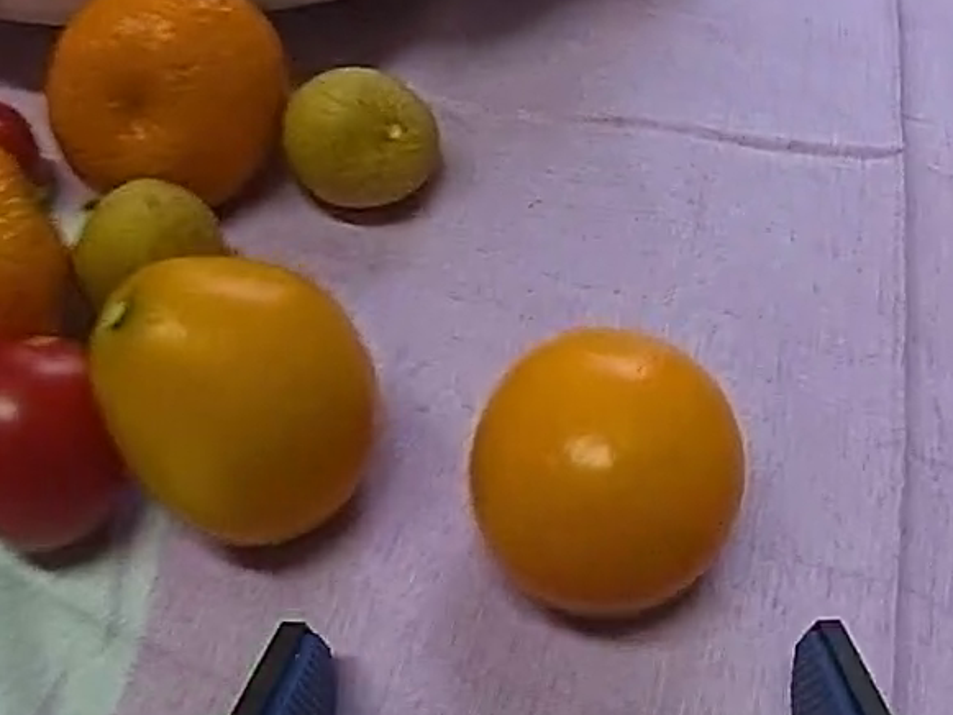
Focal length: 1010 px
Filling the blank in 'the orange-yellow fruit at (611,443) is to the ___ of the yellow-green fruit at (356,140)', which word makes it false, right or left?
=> left
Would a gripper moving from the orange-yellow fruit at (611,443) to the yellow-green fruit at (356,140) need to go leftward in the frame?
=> yes
